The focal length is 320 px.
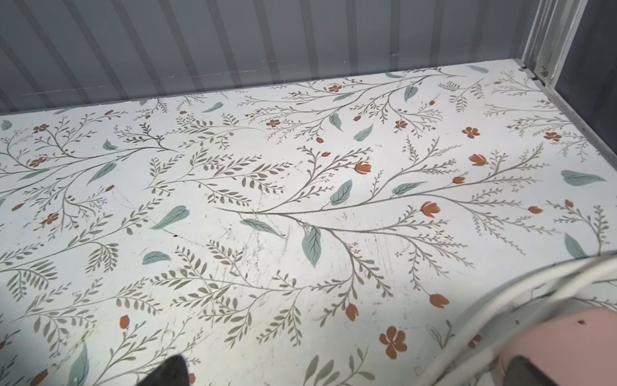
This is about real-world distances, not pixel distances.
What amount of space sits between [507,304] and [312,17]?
0.371 m

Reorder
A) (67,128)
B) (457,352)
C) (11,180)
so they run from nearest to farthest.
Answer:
1. (457,352)
2. (11,180)
3. (67,128)

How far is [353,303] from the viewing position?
0.207 meters

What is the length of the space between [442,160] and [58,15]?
48.6 cm

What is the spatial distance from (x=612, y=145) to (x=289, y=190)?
35.7cm

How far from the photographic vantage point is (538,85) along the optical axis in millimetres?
338

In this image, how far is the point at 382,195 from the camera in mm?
265

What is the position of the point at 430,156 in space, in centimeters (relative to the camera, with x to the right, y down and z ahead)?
(11.7, -3.2, 28.8)

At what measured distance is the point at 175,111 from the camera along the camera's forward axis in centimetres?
41.3

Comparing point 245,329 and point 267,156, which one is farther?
point 267,156

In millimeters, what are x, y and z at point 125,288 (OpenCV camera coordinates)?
(-129, 64, 248)

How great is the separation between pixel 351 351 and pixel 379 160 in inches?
6.50

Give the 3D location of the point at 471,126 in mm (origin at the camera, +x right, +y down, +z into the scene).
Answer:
(169, -64, 307)

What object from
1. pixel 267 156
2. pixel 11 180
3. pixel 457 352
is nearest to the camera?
pixel 457 352

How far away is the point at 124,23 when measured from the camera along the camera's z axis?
43.3cm

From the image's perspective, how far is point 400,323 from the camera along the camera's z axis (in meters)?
0.192

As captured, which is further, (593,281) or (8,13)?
(8,13)

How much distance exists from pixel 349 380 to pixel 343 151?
193 mm

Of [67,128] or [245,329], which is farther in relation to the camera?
[67,128]

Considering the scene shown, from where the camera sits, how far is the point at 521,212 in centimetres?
22.8

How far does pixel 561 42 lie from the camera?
1.211ft

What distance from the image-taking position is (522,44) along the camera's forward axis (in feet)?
1.321

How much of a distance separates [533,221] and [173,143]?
13.91 inches
